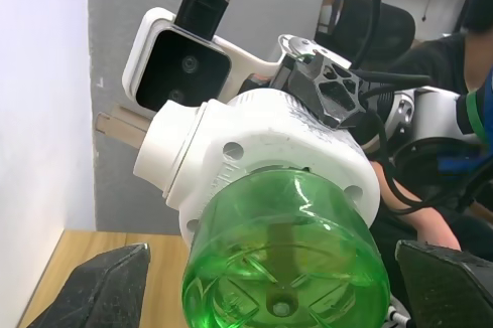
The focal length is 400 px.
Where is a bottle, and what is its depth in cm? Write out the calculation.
Position in the image: (282, 285)
Edge pixels: (191, 252), (388, 295)
Size in the image = sqrt((388 - 191)**2 + (295 - 252)**2) = 202 px
True size ~ 4.3 cm
Distance from the camera = focal length * true size / size in the image = 400 * 4.3 / 202 = 8.5 cm
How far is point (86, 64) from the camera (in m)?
0.587
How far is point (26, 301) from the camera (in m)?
0.404
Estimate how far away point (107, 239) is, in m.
0.532
